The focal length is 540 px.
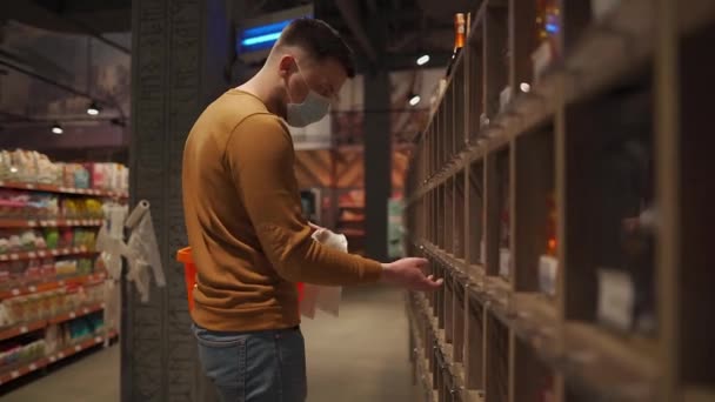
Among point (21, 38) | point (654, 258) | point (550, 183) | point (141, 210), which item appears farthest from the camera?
point (21, 38)

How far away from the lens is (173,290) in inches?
140

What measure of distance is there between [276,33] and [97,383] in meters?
3.26

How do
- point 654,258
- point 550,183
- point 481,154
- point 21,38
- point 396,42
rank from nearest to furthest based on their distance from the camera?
point 654,258
point 550,183
point 481,154
point 21,38
point 396,42

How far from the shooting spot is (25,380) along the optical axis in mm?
4586

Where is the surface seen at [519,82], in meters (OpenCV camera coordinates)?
(0.33, -0.24, 1.11)

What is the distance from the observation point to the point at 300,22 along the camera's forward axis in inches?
63.5

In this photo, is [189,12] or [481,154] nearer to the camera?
[481,154]

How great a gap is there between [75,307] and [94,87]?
22.4 feet

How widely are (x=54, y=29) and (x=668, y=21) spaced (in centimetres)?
849

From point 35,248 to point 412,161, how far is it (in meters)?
3.51

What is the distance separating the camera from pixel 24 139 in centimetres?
1309

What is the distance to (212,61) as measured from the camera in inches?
142

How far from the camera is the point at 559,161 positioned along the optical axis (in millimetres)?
779

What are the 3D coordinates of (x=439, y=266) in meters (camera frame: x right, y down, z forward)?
(0.39, 0.31, 2.53)

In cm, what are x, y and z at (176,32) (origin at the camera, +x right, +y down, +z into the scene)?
(-120, -112, 357)

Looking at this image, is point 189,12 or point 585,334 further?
point 189,12

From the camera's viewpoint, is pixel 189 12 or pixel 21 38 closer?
pixel 189 12

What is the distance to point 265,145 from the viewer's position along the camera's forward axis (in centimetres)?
137

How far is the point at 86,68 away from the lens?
10289 millimetres

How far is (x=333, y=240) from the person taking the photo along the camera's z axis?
1855mm

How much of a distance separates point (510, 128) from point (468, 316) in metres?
0.75

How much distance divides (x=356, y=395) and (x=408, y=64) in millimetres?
8309
